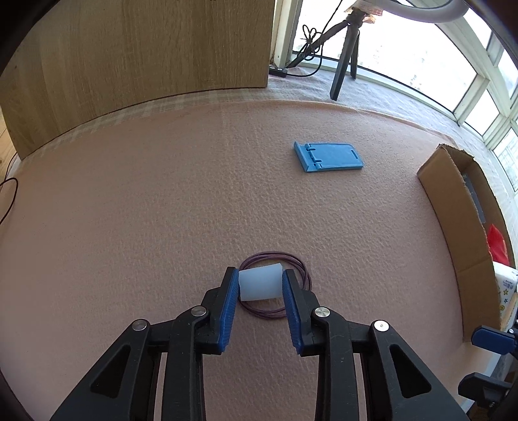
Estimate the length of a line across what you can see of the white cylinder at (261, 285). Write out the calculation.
Actual span ≈ 2.2 cm
Edge pixels: (259, 266), (263, 300)
Apparent span = √((263 - 259)² + (300 - 266)²) = 34 px
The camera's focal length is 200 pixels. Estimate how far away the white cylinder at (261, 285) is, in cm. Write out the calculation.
Distance = focal length × actual span / apparent span = 200 × 2.2 / 34 = 12.9 cm
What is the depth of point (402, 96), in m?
0.381
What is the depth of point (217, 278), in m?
0.132
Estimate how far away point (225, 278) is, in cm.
10.8
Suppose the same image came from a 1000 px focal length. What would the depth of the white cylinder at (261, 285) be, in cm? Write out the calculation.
Distance = focal length × actual span / apparent span = 1000 × 2.2 / 34 = 64.7 cm
